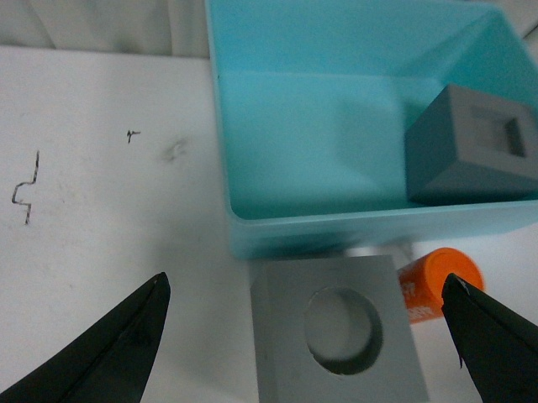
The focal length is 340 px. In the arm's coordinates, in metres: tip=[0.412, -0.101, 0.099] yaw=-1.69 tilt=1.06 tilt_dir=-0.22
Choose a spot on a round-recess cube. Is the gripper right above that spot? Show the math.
Round-recess cube: pixel (336, 337)
Where the gripper would land: (233, 351)
Gap right in the picture ~ 0.053 m
Gap up in the picture ~ 0.000 m
Picture right, in the arm's axes = (cos(yaw), sin(yaw)) = (cos(-1.69), sin(-1.69)) = (-0.119, -0.993)
Picture up, in the arm's axes = (-sin(yaw), cos(yaw)) = (0.993, -0.119)
Move = gap right * picture right + gap up * picture up = 0.053 * (-0.119, -0.993) + 0.000 * (0.993, -0.119) = (-0.006, -0.053) m
Goal = tip + move = (0.412, -0.101) + (-0.006, -0.053) = (0.406, -0.154) m
Length of the move = sqrt((-0.006)**2 + (-0.053)**2) = 0.053 m
Lined up (within 0.02 m)? 0.053 >= 0.02, so no
